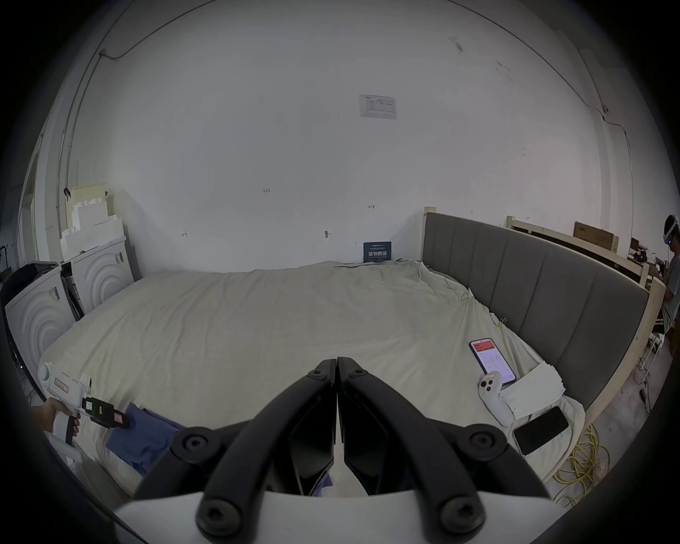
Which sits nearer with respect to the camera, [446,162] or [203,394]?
[203,394]

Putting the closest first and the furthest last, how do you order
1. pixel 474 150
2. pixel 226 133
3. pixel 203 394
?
pixel 203 394
pixel 226 133
pixel 474 150

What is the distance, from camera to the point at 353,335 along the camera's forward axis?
0.551 metres

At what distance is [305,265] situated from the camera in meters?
1.222

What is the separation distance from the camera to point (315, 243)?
1.182 m

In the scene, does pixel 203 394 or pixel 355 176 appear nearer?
pixel 203 394

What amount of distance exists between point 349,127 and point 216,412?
1.337 meters

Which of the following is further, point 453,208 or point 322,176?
point 453,208

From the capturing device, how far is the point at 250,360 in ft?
1.506

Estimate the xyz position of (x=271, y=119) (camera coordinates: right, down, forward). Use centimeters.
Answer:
(-39.9, -88.9, 90.0)

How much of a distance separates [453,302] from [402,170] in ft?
2.714

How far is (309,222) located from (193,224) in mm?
789

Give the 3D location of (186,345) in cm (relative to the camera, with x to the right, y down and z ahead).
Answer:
(-47.3, 22.4, 47.6)

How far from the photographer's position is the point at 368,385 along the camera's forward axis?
0.074 meters

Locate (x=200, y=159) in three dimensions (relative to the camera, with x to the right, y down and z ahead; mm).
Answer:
(-880, -713, 931)

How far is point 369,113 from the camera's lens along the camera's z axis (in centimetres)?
92.7

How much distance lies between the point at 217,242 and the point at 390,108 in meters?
1.359

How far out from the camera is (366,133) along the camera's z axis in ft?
3.194

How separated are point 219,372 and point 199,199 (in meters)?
1.114

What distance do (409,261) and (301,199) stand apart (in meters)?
0.720

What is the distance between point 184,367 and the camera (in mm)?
396

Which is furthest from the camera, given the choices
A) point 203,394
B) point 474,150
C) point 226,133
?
point 474,150

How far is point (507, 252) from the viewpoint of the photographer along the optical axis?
18.88 inches
